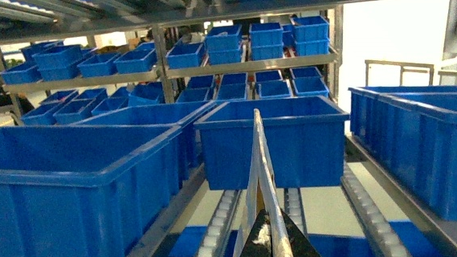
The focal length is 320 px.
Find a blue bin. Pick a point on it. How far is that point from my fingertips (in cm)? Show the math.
Where the fingertips would meet: pixel (272, 220), depth ≈ 10.0 cm
Blue bin: pixel (318, 153), depth ≈ 73.8 cm
Forward = object depth − fingertip depth = 73.8 − 10.0 = 63.8 cm
Right of the fingertips ≈ 16.0 cm
Down from the fingertips ≈ -0.8 cm
Straight-line distance = √(forward² + right² + down²) = √(63.8² + 16.0² + (-0.8)²) = 65.8 cm
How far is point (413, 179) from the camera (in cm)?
59.9
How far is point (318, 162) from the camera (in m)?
0.744
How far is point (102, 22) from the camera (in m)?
1.016
